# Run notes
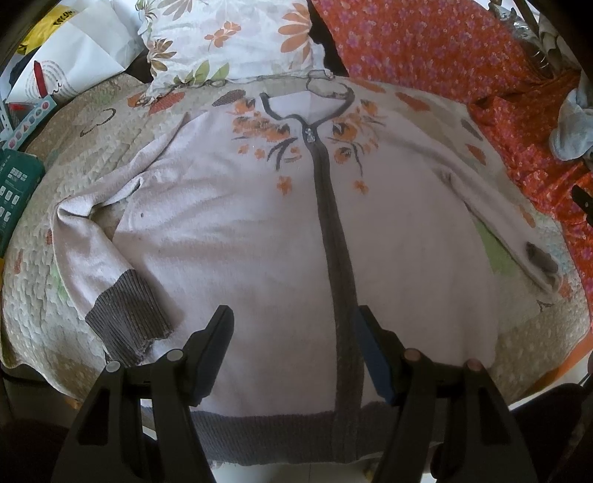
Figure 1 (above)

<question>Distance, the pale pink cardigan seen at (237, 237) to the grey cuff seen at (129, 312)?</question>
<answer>115 millimeters</answer>
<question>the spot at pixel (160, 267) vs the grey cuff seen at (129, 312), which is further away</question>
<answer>The spot at pixel (160, 267)</answer>
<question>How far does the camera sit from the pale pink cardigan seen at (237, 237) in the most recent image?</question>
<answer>197 millimeters</answer>
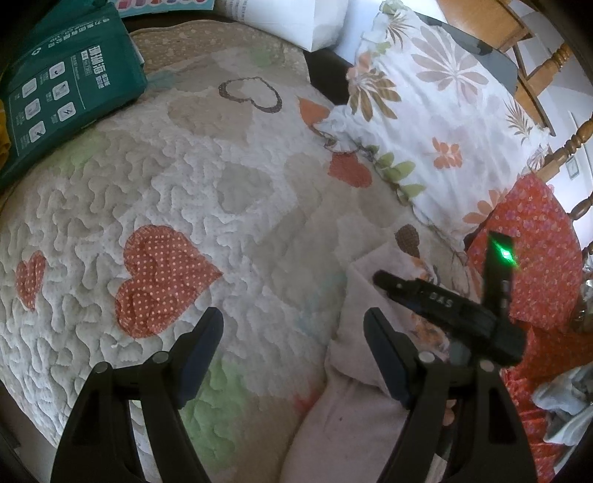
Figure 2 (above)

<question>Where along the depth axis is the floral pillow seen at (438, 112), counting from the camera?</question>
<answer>299 millimeters</answer>
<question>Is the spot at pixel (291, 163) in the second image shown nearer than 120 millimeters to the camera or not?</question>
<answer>No</answer>
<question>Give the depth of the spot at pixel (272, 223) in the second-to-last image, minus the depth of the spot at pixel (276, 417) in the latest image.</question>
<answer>55 millimeters</answer>
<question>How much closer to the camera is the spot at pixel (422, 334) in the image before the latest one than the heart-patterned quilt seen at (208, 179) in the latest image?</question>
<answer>48 millimeters</answer>
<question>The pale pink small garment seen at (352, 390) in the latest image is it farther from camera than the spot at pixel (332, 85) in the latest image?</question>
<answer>No</answer>
